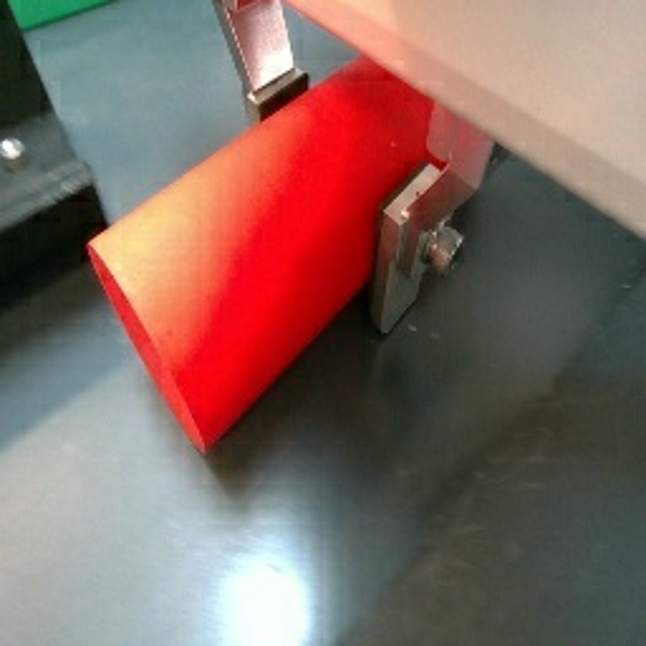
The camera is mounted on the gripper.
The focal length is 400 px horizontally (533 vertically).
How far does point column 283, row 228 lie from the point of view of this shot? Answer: 107 mm.
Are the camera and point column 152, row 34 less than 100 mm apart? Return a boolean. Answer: False
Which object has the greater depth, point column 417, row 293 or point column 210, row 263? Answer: Point column 417, row 293.
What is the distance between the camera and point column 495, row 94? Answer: 66 mm.
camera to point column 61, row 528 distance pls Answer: 108 mm.
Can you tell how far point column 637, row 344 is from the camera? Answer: 110 mm.
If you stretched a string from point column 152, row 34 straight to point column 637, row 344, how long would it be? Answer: 277 mm.
